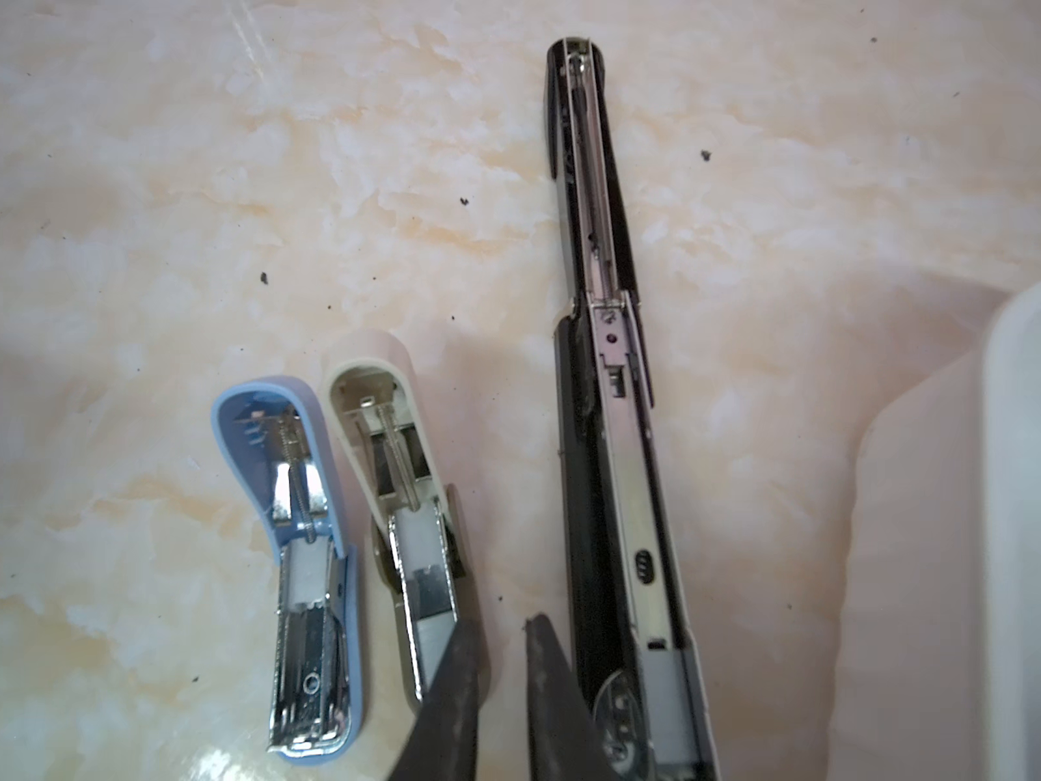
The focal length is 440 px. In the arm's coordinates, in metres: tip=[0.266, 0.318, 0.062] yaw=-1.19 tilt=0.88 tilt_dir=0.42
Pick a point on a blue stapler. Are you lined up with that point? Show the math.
Blue stapler: pixel (266, 416)
Spot straight below the gripper: (503, 623)
Error right in the image ≈ -0.063 m
Error up in the image ≈ 0.051 m
Image right, in the arm's axes = (cos(yaw), sin(yaw)) = (cos(-1.19), sin(-1.19)) = (0.372, -0.928)
Image up, in the arm's axes = (-sin(yaw), cos(yaw)) = (0.928, 0.372)
Move = error right × image right + error up × image up = -0.063 × (0.372, -0.928) + 0.051 × (0.928, 0.372) = (0.024, 0.077) m
Target = tip + move = (0.266, 0.318) + (0.024, 0.077) = (0.290, 0.395) m
Length of the move = √(0.024² + 0.077²) = 0.081 m
Lined up (within 0.02 m)? 0.081 ≥ 0.02, so no
